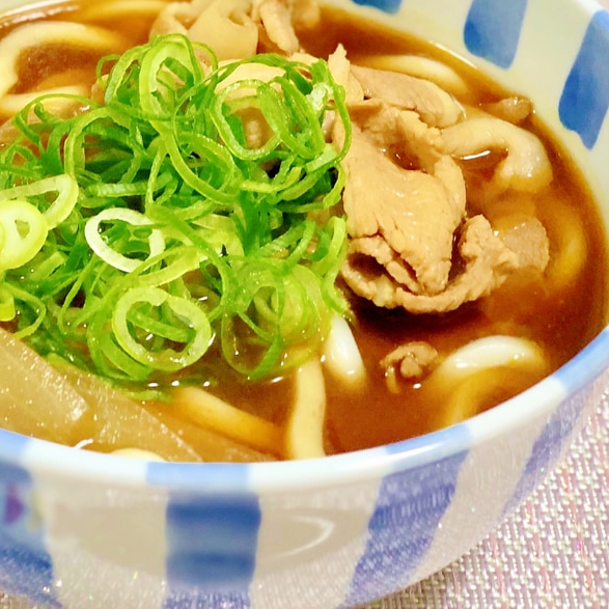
The thick white noodle at (9, 56) is at a depth of 321mm.
In camera coordinates, the spot at (43, 423) has a depth of 234mm.
From where the picture was taken, the pork slice at (410, 94) is about 300mm away.
The cooked meat slice at (400, 204) lies at roughly 270mm from the camera.
